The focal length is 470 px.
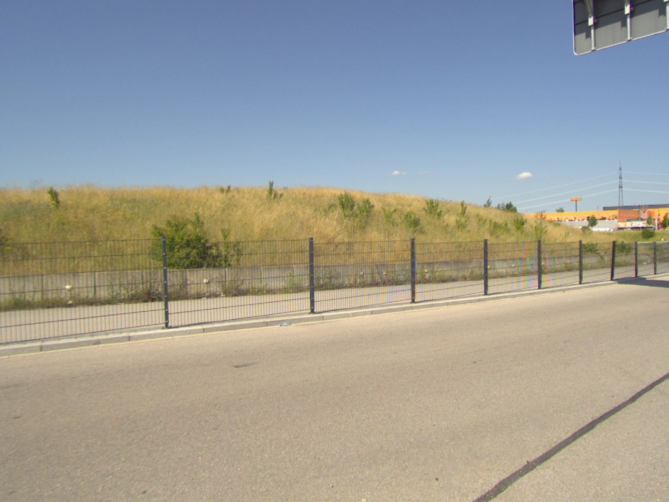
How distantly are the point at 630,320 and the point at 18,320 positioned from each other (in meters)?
11.0

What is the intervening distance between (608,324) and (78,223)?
16088mm

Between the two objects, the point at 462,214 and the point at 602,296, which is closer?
the point at 602,296

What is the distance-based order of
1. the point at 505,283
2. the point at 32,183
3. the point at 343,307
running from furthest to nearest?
the point at 32,183
the point at 505,283
the point at 343,307

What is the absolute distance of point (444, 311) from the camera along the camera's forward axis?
9.06 meters

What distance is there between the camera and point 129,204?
67.2 feet

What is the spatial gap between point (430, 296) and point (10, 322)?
871 centimetres

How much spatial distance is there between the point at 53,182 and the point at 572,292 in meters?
22.8

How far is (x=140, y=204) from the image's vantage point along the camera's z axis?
19785mm

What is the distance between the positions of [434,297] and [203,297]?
5.71 meters

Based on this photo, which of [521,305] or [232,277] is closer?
[521,305]

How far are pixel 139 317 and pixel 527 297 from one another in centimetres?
868

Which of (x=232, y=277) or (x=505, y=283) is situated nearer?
(x=232, y=277)

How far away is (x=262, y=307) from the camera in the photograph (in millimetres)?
9840

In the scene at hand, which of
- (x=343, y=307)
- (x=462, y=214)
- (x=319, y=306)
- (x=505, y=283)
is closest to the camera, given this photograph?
(x=343, y=307)

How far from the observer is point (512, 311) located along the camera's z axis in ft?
30.2

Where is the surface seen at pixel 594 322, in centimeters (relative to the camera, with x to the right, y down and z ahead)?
(455, 121, 810)

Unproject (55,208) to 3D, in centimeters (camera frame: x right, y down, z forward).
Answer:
(-1037, -156, 1792)

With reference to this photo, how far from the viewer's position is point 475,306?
984 cm

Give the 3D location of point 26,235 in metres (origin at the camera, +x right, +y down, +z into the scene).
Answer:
(-9.68, -0.50, 15.21)

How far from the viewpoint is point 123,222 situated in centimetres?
1728

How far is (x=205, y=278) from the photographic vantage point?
12.2 meters

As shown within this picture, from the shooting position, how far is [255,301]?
36.3 ft
